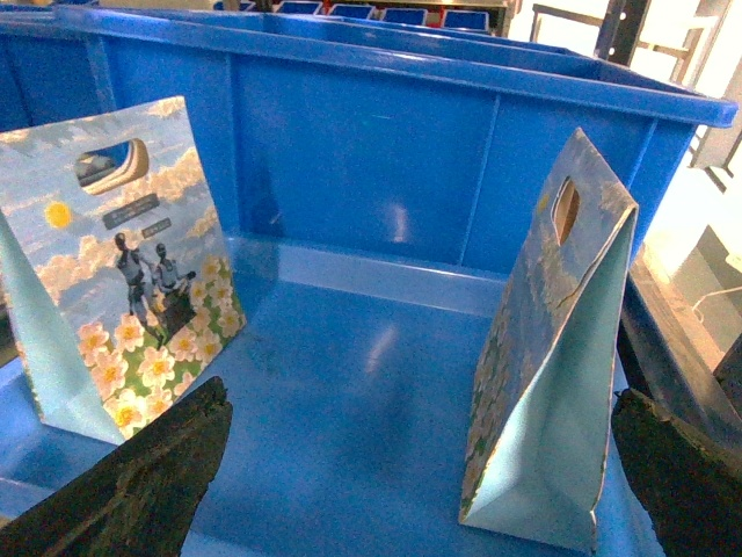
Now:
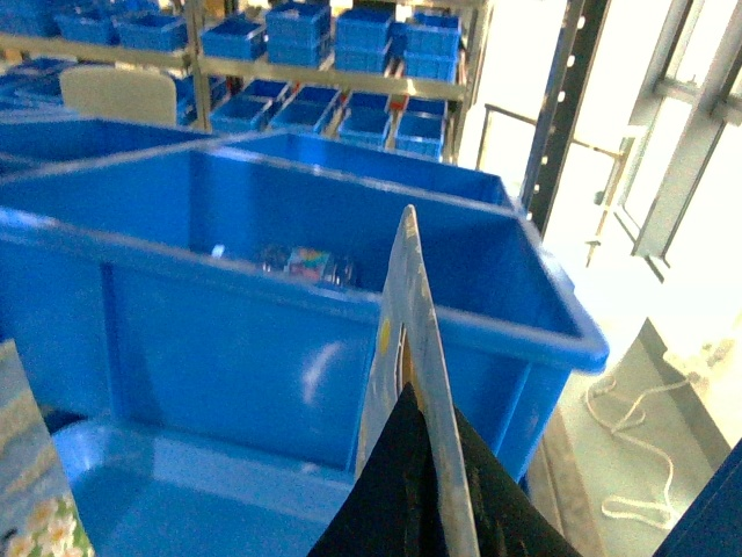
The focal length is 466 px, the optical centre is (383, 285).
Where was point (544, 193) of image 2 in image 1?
[619, 57]
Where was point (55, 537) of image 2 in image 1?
[219, 294]
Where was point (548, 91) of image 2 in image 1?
out of view
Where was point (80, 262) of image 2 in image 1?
[211, 60]
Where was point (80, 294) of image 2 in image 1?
[210, 96]
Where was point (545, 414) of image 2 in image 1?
[662, 186]
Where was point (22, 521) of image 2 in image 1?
[198, 268]
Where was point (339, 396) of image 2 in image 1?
[457, 181]
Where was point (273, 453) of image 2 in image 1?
[388, 253]
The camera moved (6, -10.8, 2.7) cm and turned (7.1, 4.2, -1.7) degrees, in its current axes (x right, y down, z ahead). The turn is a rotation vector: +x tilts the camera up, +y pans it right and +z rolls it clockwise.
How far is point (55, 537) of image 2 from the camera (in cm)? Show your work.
Same point in image 1: (219, 294)
Lens distortion: small
Without the rotation = (219, 294) rotated by (-7.1, -4.2, 1.7) degrees = (177, 348)
Disparity in y = 348 − 537 = -189 px
Pixels from centre = 348 − 285 = 63 px
Depth = (focal length × move down − pixels from centre × move ahead) / disparity = (466 × (-10.8) − 63 × 2.7) / (-189) = (-5032.8 − 170.1) / (-189) = -5202.9 / (-189) = 27.5 cm
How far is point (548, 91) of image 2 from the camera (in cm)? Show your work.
Same point in image 1: out of view, so can't triangulate
Depth ≈ 71.7 cm
